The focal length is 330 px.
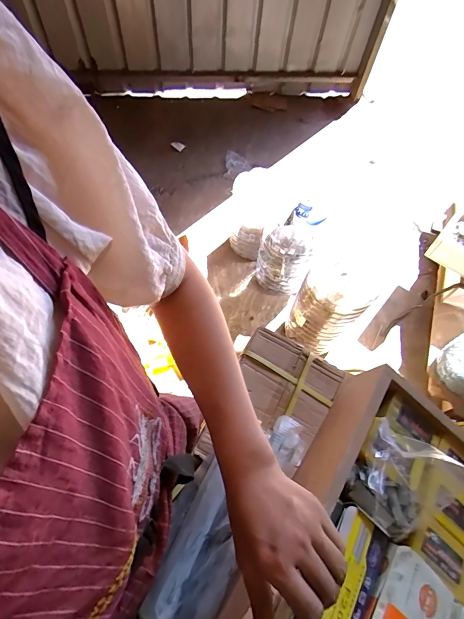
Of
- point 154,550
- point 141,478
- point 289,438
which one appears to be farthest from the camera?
point 289,438

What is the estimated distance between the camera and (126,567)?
242 mm

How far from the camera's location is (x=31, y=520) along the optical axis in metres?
0.150

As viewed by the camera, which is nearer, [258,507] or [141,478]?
[141,478]

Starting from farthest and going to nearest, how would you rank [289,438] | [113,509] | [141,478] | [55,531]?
[289,438] → [141,478] → [113,509] → [55,531]

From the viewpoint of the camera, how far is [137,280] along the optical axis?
256mm

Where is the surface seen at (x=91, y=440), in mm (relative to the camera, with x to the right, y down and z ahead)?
(-79, 74, 187)

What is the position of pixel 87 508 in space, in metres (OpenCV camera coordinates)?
(-0.083, 0.113, 0.189)

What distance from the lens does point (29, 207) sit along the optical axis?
0.550ft

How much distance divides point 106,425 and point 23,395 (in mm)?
61

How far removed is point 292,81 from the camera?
2396mm

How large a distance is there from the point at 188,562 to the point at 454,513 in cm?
39.0

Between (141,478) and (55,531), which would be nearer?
(55,531)

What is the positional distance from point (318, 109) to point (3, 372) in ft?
8.996

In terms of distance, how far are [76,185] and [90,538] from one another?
0.721 ft

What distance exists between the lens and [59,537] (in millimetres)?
173

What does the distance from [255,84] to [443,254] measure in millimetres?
1802

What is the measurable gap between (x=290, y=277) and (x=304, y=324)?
264 millimetres

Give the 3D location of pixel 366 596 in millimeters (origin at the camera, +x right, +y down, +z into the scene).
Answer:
(148, 316, 366)

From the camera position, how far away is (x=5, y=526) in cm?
13.9

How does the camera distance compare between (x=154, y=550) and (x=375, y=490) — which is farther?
(x=375, y=490)

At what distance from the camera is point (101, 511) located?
0.200 metres

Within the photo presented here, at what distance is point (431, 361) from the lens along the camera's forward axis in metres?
1.332
